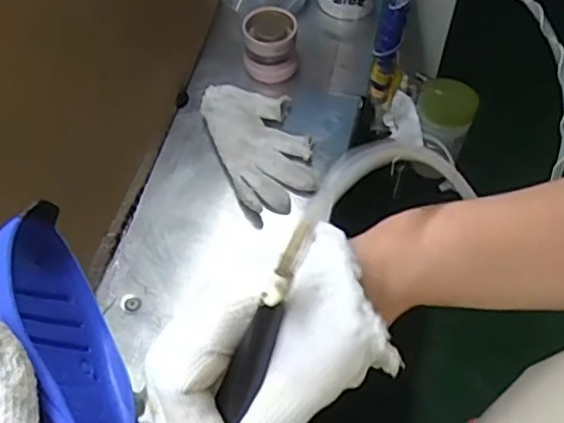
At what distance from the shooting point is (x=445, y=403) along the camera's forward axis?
1014mm

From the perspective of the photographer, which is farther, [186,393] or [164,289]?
[164,289]

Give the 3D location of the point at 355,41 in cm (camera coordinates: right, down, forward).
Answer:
(10.3, -23.9, 89.7)

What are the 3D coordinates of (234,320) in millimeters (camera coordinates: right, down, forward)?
(-20, 46, 267)

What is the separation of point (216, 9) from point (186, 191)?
11.67 inches

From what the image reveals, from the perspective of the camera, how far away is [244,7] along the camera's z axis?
34.84 inches

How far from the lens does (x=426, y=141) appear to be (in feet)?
2.757

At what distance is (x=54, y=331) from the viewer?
1.058ft

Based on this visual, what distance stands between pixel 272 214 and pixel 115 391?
1.261 feet

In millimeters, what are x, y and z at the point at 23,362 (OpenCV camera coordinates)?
(-109, 64, 269)

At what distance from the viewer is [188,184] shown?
2.355ft

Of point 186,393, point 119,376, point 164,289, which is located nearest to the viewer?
point 186,393

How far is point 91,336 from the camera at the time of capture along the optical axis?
1.134ft

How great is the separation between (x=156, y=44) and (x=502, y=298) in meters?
0.670

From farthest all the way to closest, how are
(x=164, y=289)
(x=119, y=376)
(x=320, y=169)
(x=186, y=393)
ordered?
(x=320, y=169)
(x=164, y=289)
(x=119, y=376)
(x=186, y=393)

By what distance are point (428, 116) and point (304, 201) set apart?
24.5cm

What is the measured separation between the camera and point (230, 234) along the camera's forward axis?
69.5 centimetres

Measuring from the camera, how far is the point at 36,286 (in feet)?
1.065

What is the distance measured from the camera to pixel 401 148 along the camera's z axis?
83.9cm

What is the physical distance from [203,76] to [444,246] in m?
0.594

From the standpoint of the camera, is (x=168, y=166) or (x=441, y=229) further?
(x=168, y=166)

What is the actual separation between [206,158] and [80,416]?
0.455 m
